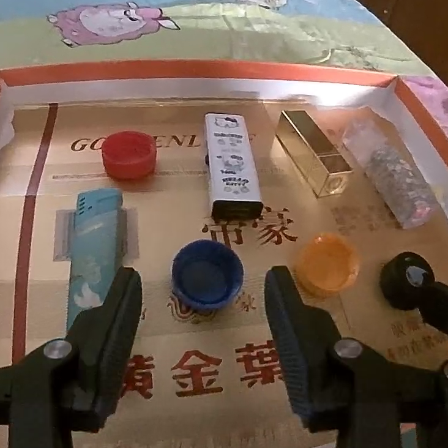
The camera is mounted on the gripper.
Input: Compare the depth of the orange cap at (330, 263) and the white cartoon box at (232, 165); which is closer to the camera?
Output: It looks like the orange cap is nearer.
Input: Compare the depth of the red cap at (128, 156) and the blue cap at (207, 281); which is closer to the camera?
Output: It looks like the blue cap is nearer.
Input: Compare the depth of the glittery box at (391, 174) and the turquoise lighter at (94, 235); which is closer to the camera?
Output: It looks like the turquoise lighter is nearer.
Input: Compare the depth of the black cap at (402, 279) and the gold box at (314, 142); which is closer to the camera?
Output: It looks like the black cap is nearer.
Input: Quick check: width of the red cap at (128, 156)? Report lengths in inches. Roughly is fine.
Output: About 1 in across.
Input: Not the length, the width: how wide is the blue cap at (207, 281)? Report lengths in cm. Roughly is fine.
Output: Around 3 cm across.
